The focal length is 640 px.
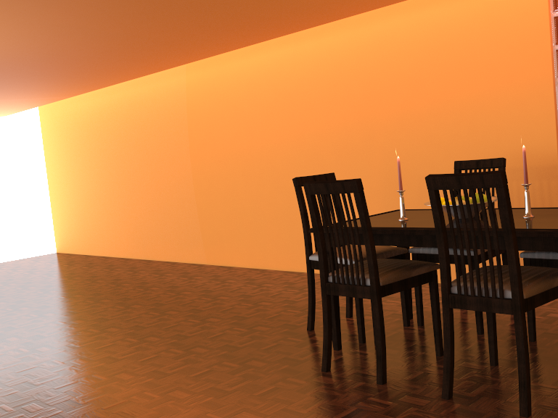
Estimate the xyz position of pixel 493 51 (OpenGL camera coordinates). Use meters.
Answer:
(1.24, 0.91, -3.70)

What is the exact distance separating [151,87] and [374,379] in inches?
173

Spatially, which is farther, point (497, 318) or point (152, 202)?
point (152, 202)

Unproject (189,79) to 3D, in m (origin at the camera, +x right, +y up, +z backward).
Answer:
(-0.80, 1.16, -5.76)

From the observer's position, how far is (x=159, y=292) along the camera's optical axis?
15.8ft

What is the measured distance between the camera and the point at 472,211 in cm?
268

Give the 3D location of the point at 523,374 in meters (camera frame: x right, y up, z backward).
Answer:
(0.79, -0.54, -2.07)

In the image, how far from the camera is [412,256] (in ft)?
10.5

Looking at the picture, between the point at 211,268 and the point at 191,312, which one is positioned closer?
the point at 191,312

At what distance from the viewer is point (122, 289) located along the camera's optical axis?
16.7 ft

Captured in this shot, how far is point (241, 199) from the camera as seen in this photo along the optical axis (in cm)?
545

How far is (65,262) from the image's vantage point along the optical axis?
705 centimetres

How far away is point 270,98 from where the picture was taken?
505 cm

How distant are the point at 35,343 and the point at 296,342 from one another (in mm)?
1554

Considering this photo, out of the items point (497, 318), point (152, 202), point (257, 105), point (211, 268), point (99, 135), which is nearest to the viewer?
point (497, 318)

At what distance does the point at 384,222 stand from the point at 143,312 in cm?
196

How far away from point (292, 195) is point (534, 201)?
1.92 m

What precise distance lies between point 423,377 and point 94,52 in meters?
3.00

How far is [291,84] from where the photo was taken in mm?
4873

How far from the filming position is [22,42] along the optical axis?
3733 mm

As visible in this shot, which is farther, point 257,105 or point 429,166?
point 257,105

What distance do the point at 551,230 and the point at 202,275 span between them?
11.7 ft

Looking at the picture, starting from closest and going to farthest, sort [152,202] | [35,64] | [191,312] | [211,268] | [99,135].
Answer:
[191,312], [35,64], [211,268], [152,202], [99,135]
